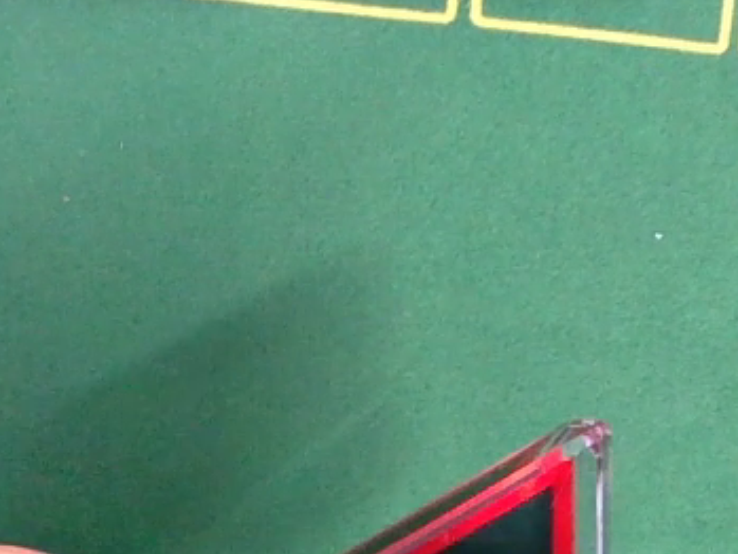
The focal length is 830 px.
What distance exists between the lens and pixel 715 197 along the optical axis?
142 millimetres

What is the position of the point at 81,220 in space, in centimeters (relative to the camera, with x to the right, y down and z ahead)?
(-4.4, -0.9, 12.6)

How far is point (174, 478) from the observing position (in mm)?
129

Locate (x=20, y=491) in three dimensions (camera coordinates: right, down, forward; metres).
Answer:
(-0.055, 0.034, 0.125)

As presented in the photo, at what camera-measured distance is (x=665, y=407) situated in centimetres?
14.1

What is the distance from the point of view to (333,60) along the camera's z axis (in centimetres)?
13.2

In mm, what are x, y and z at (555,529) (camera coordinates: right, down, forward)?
(21, 28, 91)

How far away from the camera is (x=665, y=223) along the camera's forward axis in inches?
5.53

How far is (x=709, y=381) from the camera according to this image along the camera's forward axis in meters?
0.14

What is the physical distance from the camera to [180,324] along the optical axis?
0.421ft

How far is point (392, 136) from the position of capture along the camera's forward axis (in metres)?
0.13

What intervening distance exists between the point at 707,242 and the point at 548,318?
0.03 m

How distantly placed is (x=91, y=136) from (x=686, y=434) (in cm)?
10.9

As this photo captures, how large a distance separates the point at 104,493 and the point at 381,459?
1.76 inches

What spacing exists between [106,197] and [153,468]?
0.04 meters

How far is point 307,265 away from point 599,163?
0.05 m

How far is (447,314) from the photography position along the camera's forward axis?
0.14 metres
